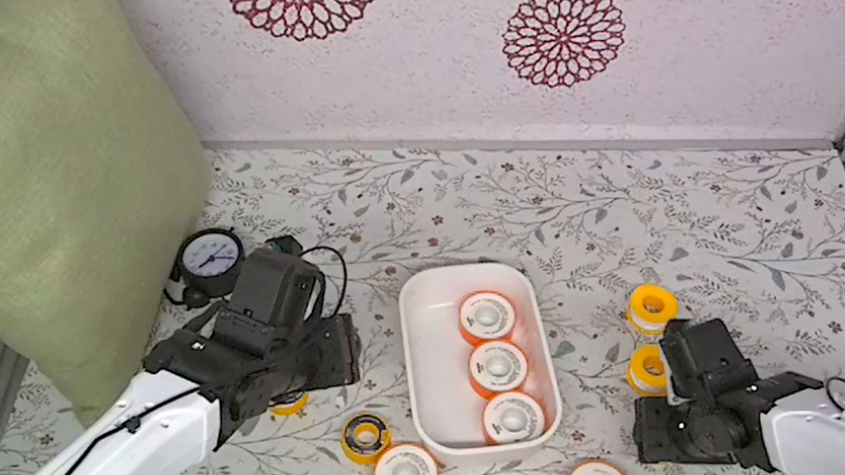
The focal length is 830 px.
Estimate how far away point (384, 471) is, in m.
0.901
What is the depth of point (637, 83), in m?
1.216
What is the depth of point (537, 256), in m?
1.115
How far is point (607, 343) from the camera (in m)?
1.030
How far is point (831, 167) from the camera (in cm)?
122.5
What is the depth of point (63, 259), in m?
0.840
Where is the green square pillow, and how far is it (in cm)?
(53, 215), 81.7 cm
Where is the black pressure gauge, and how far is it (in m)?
(211, 262), 1.074 m
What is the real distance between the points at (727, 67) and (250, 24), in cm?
67.8
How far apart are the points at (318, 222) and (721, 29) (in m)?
0.620
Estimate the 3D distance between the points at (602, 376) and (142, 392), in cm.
59.8
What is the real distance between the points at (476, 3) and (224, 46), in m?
0.353
